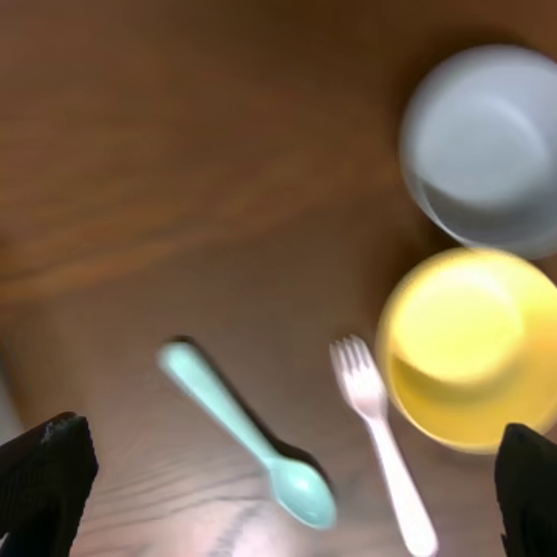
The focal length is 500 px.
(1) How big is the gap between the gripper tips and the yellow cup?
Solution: 0.279 m
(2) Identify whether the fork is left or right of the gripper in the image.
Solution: right
